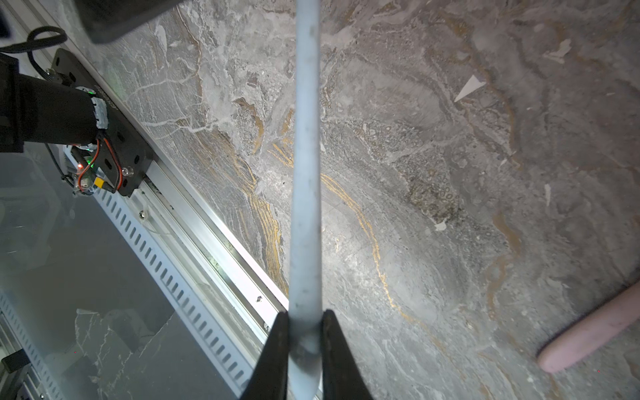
What distance is there between point 294,297 and point 514,375?
Options: 3.6 inches | 7.9 inches
7.9 inches
What distance is there between point 111,277 and point 203,115?
Options: 30.3 inches | 6.2 inches | 17.8 inches | 10.5 inches
10.5 inches
What distance is there between point 86,208 and point 434,228?
Options: 17.5 inches | 8.7 inches
17.5 inches
Point 82,138 and point 86,208: which is further from the camera?
Options: point 82,138 | point 86,208
point 86,208
Is point 514,375 farther from the camera than point 294,297?
Options: No | Yes
Yes
